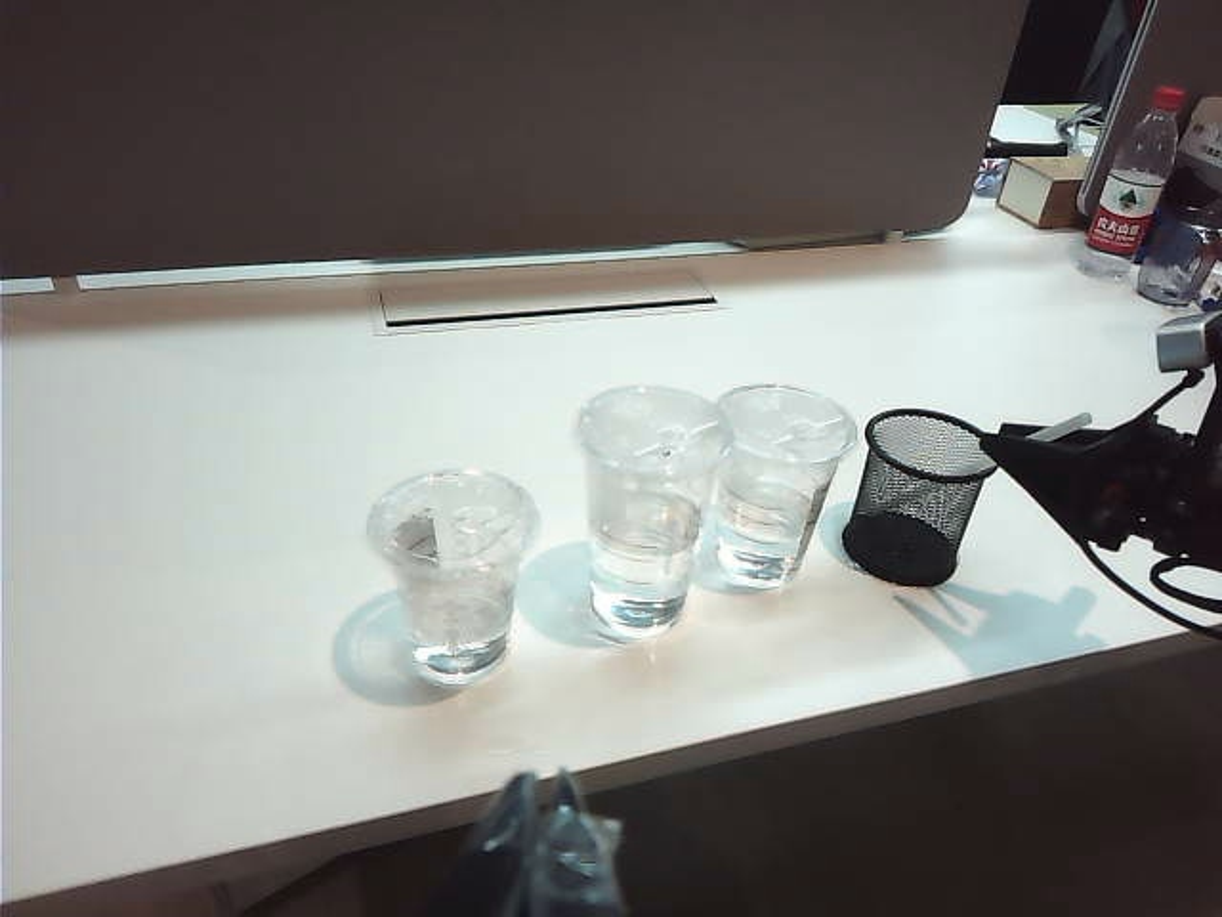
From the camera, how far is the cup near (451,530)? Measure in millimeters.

approx. 514 millimeters

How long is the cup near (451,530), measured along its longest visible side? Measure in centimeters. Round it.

approx. 12 centimeters

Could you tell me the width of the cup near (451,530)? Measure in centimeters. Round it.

approx. 7 centimeters

